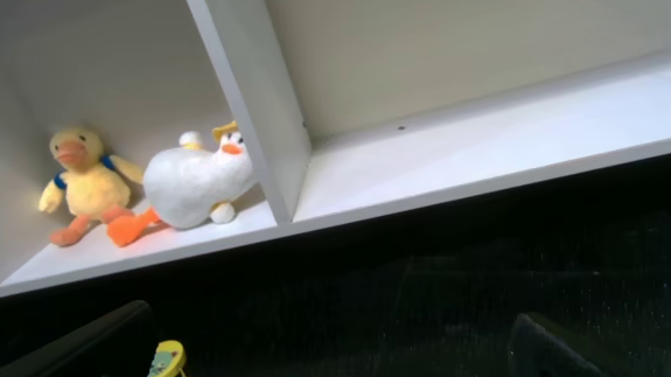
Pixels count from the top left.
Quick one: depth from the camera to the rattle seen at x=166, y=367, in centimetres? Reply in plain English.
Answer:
Relative to the camera, the rattle seen at x=166, y=367 sits at a depth of 31.7 centimetres.
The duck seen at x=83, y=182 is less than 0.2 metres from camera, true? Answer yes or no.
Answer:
no
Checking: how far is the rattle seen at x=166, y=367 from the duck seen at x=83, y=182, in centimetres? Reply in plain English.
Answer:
The 3D distance between the rattle seen at x=166, y=367 and the duck seen at x=83, y=182 comes to 23.6 centimetres.
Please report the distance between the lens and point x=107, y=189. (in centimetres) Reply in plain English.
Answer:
Point x=107, y=189 is at a depth of 43.5 centimetres.
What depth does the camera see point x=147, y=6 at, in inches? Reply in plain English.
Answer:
Point x=147, y=6 sits 15.5 inches from the camera.
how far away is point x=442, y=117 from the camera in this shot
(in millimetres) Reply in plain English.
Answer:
From the viewpoint of this photo, point x=442, y=117 is 444 millimetres away.
